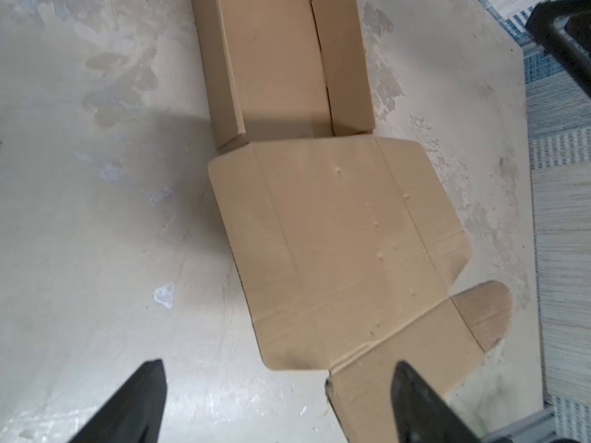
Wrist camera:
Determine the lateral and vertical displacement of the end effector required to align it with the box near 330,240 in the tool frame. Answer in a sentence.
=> The alignment correction needed for the box near 330,240 in the tool frame is 42 mm to the right and 40 mm down.
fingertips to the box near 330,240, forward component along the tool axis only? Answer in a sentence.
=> Measured along the approach axis, the fingertips are short of the box near 330,240 by 130 mm.
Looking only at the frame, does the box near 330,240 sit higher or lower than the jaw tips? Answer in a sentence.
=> The box near 330,240 is higher in the frame.
